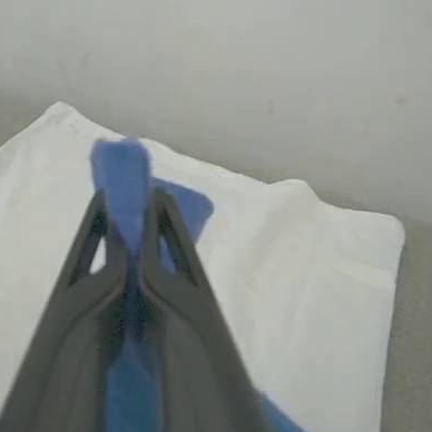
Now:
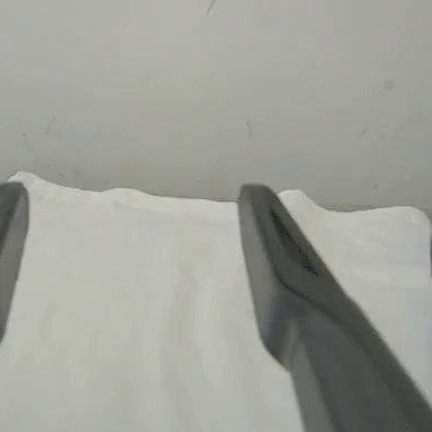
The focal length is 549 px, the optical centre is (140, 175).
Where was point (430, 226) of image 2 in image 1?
[404, 236]
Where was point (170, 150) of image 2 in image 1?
[195, 107]
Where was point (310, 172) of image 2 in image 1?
[310, 154]
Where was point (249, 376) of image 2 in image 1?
[246, 333]
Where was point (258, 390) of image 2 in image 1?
[251, 345]
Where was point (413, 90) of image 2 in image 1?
[422, 110]
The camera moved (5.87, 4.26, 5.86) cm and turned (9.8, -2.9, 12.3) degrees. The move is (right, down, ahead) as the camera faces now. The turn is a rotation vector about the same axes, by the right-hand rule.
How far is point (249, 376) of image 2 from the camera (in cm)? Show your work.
Same point in image 1: (246, 333)
Lens distortion: small
Without the rotation = (246, 333) rotated by (-9.8, 2.9, -12.3) degrees = (327, 411)
Parallax in x = 327 − 249 = 78 px
Pixels from centre = 327 − 140 = 187 px
Depth = (focal length × move right − pixels from centre × move ahead) / parallax = (549 × 5.87 − 187 × 5.86) / 78 = (3222.63 − 1095.82) / 78 = 2126.81 / 78 = 27.3 cm
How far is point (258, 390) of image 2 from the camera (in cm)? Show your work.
Same point in image 1: (251, 345)
Lens distortion: small
Without the rotation = (251, 345) rotated by (-9.8, 2.9, -12.3) degrees = (336, 423)
Parallax in x = 336 − 258 = 78 px
Pixels from centre = 336 − 140 = 196 px
Depth = (focal length × move right − pixels from centre × move ahead) / parallax = (549 × 5.87 − 196 × 5.86) / 78 = (3222.63 − 1148.56) / 78 = 2074.07 / 78 = 26.6 cm
